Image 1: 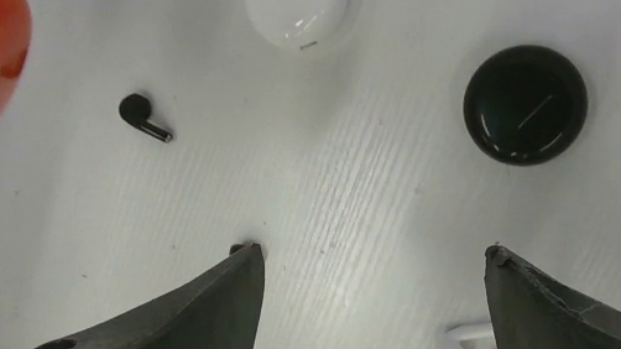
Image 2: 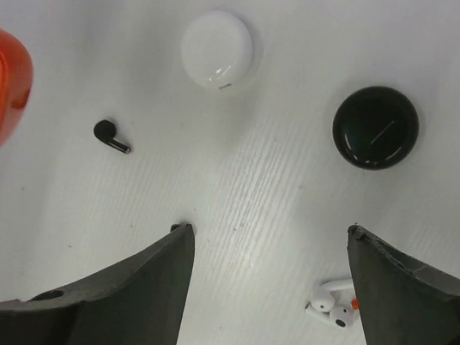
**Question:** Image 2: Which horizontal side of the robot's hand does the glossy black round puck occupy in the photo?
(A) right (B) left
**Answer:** (A)

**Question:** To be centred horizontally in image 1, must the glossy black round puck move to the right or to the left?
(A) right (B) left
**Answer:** (B)

